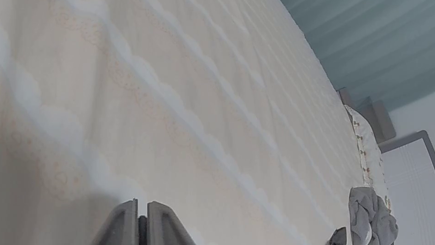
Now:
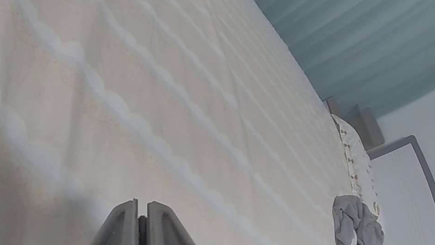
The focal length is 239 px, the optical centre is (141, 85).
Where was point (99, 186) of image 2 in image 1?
[126, 164]
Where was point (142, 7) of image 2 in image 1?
out of view
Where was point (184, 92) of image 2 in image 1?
[213, 65]
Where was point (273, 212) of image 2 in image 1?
[299, 200]
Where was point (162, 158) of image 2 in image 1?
[195, 135]
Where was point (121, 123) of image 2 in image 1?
[149, 93]
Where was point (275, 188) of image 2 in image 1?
[301, 175]
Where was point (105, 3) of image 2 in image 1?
out of view
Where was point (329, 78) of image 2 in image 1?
[342, 68]
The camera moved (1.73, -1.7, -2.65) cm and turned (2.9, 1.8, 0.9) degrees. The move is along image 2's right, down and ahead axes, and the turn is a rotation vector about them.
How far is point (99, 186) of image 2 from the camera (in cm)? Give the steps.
In image 1: (126, 164)
Lens distortion: too large to triangulate
Depth by eye: about 15.5 cm
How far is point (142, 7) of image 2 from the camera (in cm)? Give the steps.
In image 1: out of view, so can't triangulate
Depth by eye: about 29.8 cm
